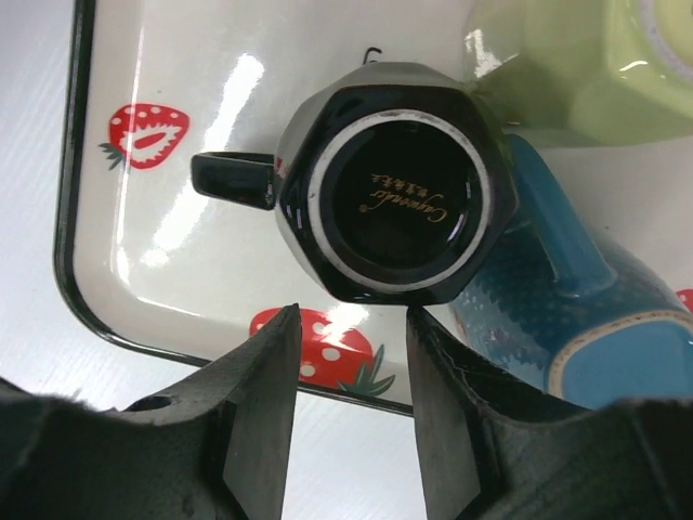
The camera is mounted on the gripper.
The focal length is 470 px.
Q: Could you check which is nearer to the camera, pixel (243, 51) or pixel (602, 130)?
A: Pixel (602, 130)
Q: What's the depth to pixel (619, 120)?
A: 127 millimeters
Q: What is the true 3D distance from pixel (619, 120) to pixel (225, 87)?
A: 167 millimeters
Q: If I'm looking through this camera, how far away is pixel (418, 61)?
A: 214 millimeters
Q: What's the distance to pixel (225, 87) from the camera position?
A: 220 millimeters
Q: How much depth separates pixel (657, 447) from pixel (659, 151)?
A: 188 millimeters
